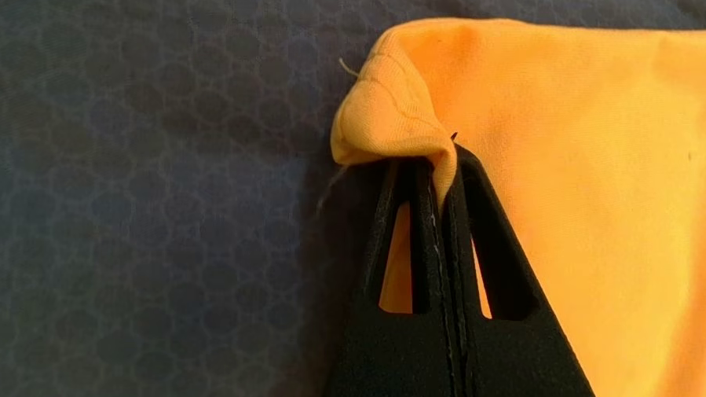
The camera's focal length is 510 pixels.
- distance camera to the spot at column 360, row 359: 78 mm.
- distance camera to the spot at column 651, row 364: 159 mm.
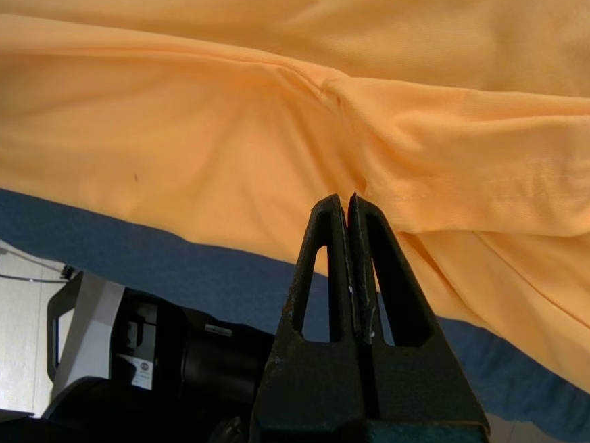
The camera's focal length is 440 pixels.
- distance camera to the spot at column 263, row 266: 217 mm.
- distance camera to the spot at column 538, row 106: 140 mm.
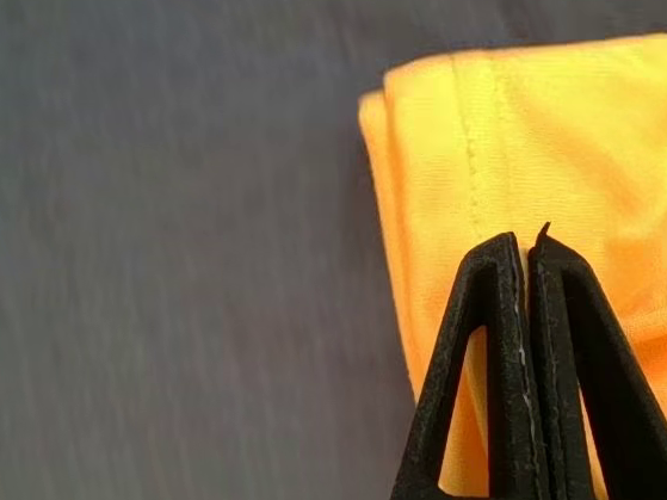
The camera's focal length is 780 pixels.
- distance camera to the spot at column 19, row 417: 189 mm.
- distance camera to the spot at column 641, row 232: 145 mm.
